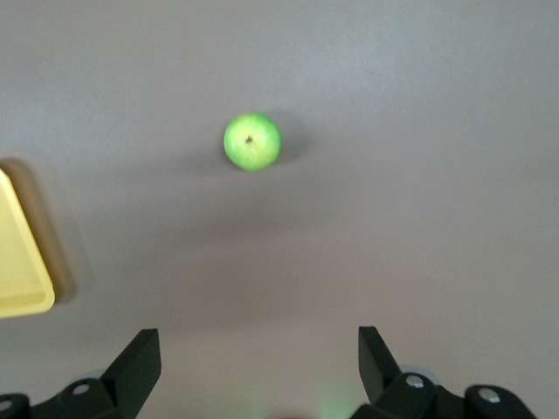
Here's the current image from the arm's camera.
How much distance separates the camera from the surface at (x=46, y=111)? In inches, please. 19.8 inches
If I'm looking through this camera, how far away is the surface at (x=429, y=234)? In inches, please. 20.9 inches
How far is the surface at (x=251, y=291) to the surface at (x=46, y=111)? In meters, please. 0.423 meters
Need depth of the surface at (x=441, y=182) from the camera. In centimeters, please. 50.6 centimeters
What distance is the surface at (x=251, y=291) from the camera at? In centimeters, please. 57.9 centimeters
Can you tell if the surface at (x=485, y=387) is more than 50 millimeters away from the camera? yep
